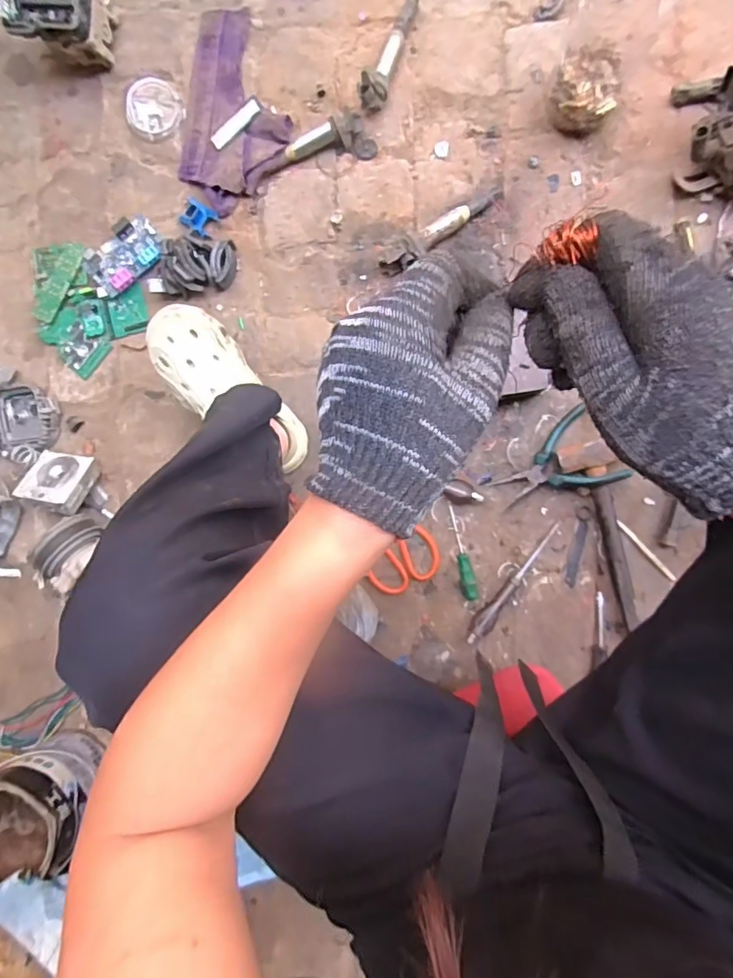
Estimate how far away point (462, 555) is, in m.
0.74
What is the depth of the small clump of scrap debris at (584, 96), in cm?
65.8
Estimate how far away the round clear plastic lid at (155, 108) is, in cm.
75.3
